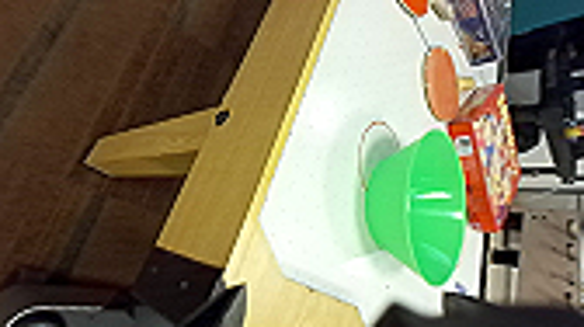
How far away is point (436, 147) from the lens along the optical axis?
44.6 centimetres

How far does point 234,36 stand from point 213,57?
13.7 cm

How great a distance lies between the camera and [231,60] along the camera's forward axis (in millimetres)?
1200

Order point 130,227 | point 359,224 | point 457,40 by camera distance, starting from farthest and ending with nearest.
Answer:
point 130,227
point 457,40
point 359,224

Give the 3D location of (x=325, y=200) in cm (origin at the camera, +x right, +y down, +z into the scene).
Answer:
(3.8, 4.1, 35.9)

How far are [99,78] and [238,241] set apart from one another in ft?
2.863

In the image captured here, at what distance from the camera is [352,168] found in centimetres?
40.1

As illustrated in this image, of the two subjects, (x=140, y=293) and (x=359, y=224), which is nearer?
(x=140, y=293)

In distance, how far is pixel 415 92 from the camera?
54.8 cm

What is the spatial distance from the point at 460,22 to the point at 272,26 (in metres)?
0.523

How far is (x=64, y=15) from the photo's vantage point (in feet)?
2.776

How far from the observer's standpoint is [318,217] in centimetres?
35.0

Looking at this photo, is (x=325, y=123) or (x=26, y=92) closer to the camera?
(x=325, y=123)

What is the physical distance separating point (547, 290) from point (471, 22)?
6.185 feet

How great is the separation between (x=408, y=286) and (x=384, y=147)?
0.717ft

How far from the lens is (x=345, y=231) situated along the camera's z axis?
384mm

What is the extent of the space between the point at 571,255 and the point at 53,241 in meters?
2.562

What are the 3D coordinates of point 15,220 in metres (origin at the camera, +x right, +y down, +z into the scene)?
(-0.673, 0.140, 0.766)

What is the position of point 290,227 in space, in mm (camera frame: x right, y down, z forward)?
(-2, 65, 319)

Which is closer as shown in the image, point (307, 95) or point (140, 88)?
point (307, 95)

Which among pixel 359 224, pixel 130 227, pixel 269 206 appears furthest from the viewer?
pixel 130 227

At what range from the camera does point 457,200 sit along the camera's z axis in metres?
0.469

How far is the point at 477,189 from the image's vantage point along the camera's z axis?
662mm
